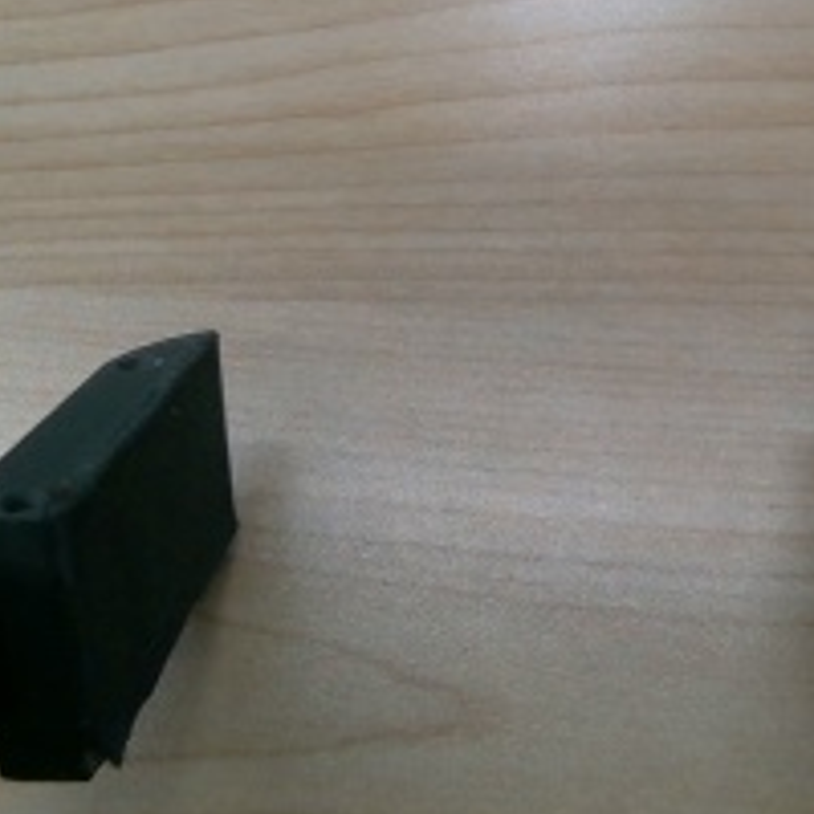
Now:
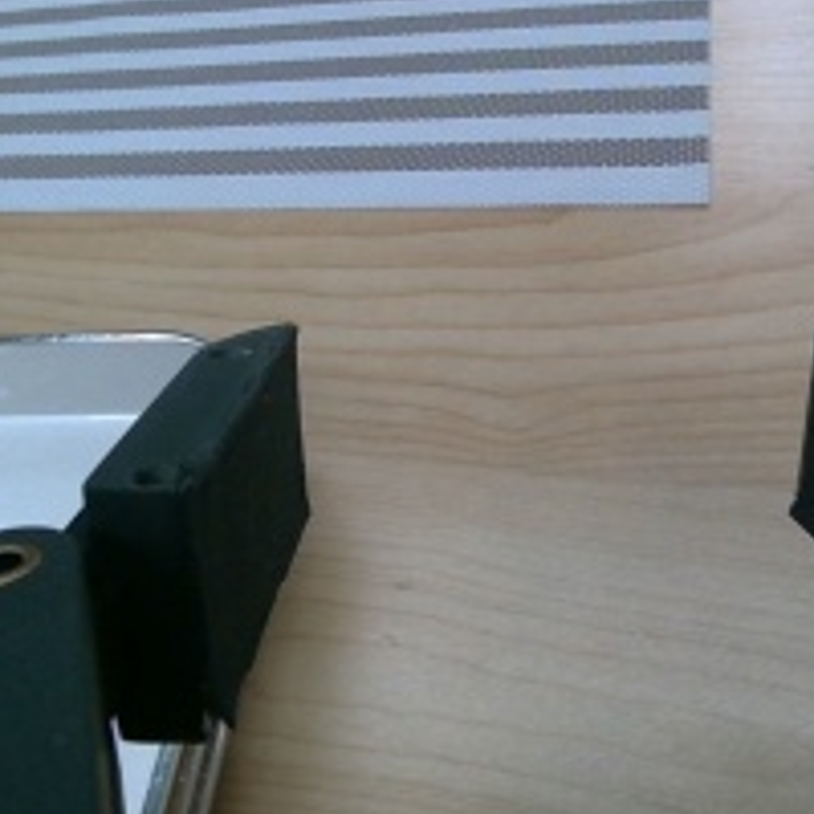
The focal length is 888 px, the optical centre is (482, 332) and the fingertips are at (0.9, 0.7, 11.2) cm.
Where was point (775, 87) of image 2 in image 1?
out of view
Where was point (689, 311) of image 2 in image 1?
[56, 50]
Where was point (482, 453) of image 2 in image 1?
out of view
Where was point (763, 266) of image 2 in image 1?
out of view
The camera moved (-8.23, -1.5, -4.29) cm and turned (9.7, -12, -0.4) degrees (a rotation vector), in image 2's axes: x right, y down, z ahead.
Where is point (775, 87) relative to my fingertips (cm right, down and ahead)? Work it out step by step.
Same point in image 1: out of view, so can't triangulate
Estimated depth ≈ 24.2 cm
Right of the camera = (x - centre x) · depth / focal length = (775 - 482) · 24.2 / 888 = 8.0 cm
Down from the camera = (y - centre y) · depth / focal length = (87 - 332) · 24.2 / 888 = -6.7 cm
Offset = (right, down, depth) - fingertips = (8.0, -6.7, 24.2) - (0.9, 0.7, 11.2) = (7.1, -7.4, 13.0) cm
Between the fingers? no
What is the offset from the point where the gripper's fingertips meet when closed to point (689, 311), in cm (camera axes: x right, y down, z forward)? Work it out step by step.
Same point in image 1: (56, 50)
Lens distortion: small
Without the rotation = (56, 50) rotated by (-9.7, 12, 0.4) degrees = (279, 221)
Disparity in x = 279 - 689 = -410 px
Pixels from centre = 279 - 482 = -203 px
Depth = (focal length · move right - pixels from centre · move ahead) / disparity = (888 · (-8.23) - (-203) · (-4.29)) / (-410) = (-7308.24 - 870.87) / (-410) = -8179.11 / (-410) = 19.9 cm
Right of the camera = (x - centre x) · depth / focal length = (689 - 482) · 19.9 / 888 = 4.6 cm
Down from the camera = (y - centre y) · depth / focal length = (311 - 332) · 19.9 / 888 = -0.5 cm
Offset = (right, down, depth) - fingertips = (4.6, -0.5, 19.9) - (0.9, 0.7, 11.2) = (3.7, -1.2, 8.7) cm
Between the fingers? no
